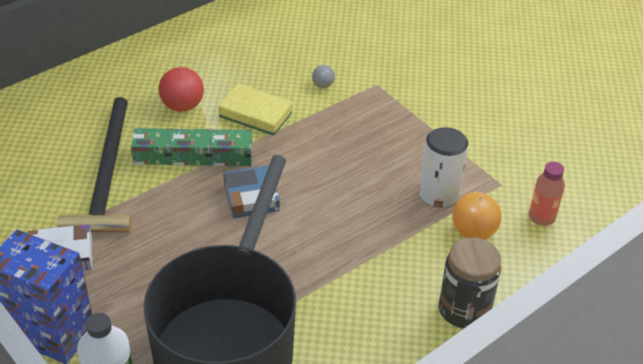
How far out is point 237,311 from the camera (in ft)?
4.690

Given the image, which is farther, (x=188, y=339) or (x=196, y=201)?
(x=196, y=201)

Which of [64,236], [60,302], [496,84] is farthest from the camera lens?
[496,84]

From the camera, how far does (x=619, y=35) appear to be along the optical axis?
6.437ft

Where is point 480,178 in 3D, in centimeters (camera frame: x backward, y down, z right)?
(-165.1, -0.6, 26.5)

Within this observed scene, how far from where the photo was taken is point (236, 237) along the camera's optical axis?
153.9cm

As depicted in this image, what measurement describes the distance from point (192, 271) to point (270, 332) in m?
0.140

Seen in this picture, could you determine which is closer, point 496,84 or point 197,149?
point 197,149

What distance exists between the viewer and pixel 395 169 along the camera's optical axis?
1.662m

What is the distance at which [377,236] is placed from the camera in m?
1.550

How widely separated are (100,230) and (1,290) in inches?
9.86

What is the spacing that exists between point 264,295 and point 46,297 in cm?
30.9

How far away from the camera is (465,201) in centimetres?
151.9

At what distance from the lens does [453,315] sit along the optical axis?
1.405 m

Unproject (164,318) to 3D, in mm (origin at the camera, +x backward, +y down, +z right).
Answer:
(-1392, 191, -220)

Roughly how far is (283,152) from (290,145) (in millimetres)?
21

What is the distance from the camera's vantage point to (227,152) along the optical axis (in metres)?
1.635

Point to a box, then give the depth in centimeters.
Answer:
(246,190), 157.4 centimeters
